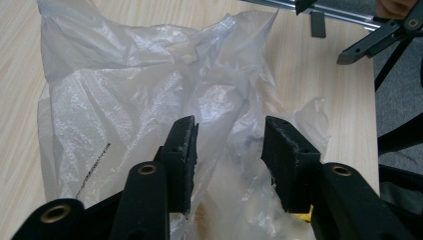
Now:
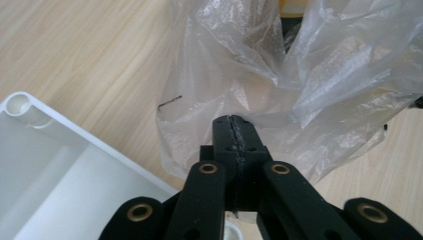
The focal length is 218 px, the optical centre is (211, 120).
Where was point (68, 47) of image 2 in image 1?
out of view
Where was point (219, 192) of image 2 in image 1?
on the gripper
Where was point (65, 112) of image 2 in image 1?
out of view
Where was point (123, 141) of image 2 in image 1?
out of view
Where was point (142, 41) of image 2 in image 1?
hidden
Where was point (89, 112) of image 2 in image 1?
out of view
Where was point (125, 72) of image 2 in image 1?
out of view
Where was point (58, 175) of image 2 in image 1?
out of view
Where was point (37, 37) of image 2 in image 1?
out of view
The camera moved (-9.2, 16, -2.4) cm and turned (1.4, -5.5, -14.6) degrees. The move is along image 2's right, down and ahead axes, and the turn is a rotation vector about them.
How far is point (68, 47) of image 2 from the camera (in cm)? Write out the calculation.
In image 1: out of view, so can't triangulate
Depth by eye: about 26.3 cm
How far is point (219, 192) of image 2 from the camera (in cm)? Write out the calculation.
In image 1: it moves with the camera, so can't triangulate
Depth by eye: about 6.2 cm
